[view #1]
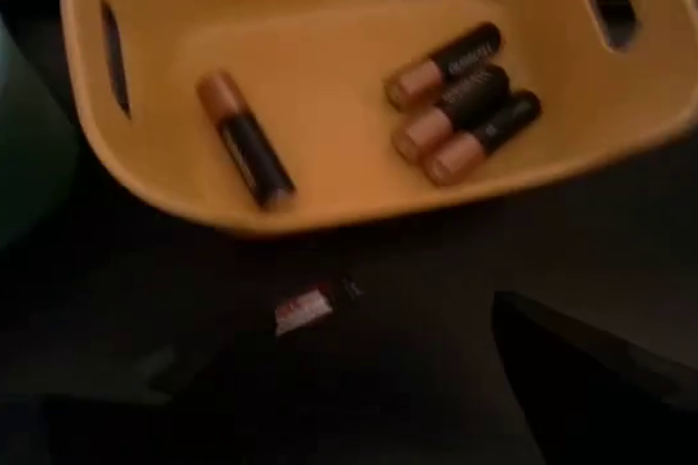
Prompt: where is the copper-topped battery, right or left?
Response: Right

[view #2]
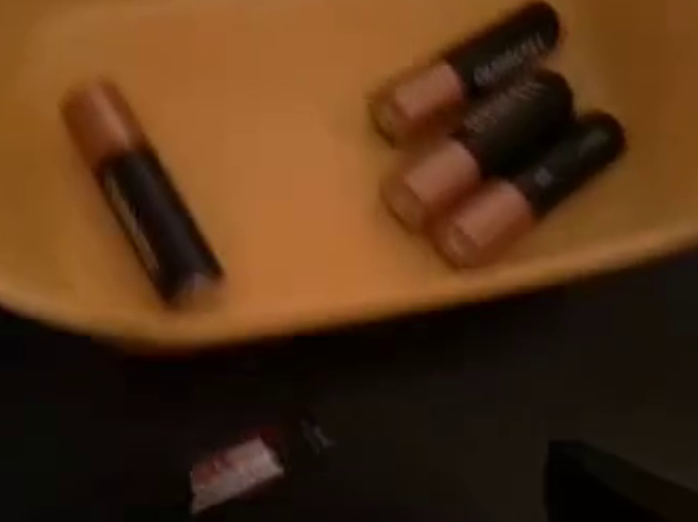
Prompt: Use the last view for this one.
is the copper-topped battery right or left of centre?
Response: Right

